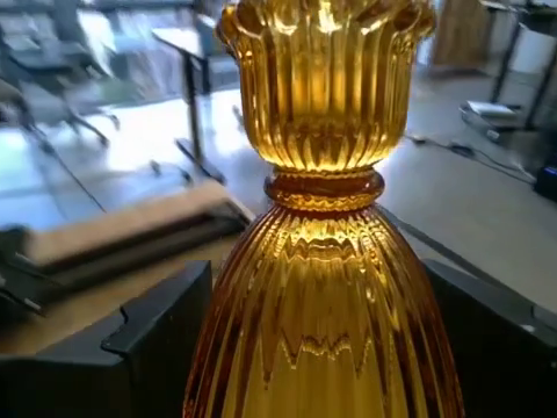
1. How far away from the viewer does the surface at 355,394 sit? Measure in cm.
about 6.7 cm
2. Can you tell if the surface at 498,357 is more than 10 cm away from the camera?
no
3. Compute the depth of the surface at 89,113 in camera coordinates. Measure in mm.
about 3097 mm
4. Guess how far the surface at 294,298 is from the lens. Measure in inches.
about 2.9 in
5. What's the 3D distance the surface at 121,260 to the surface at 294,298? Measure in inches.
about 21.6 in
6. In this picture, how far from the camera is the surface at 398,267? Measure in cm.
about 7.6 cm
